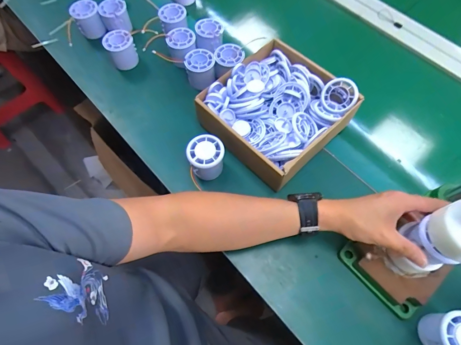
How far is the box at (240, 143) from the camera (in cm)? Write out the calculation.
Endpoints: (230, 152), (319, 65)
Physical size ≈ 21.7 cm
Apparent size = sqrt((319 - 230)^2 + (152 - 65)^2) = 124 px
Focal length ≈ 280 px
Distance from the camera = focal length * physical size / apparent size = 280 * 21.7 / 124 = 49.0 cm
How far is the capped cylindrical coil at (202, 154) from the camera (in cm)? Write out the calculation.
Endpoints: (205, 133), (205, 180)
Physical size ≈ 7.7 cm
Apparent size = 180 - 133 = 47 px
Distance from the camera = focal length * physical size / apparent size = 280 * 7.7 / 47 = 45.9 cm
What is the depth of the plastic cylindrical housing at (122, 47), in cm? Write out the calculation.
Endpoints: (111, 31), (134, 68)
Physical size ≈ 8.8 cm
Apparent size = sqrt((134 - 111)^2 + (68 - 31)^2) = 44 px
Distance from the camera = focal length * physical size / apparent size = 280 * 8.8 / 44 = 56.0 cm
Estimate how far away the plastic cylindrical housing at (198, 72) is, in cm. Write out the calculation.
Endpoints: (200, 48), (200, 90)
Physical size ≈ 8.2 cm
Apparent size = 90 - 48 = 42 px
Distance from the camera = focal length * physical size / apparent size = 280 * 8.2 / 42 = 54.7 cm
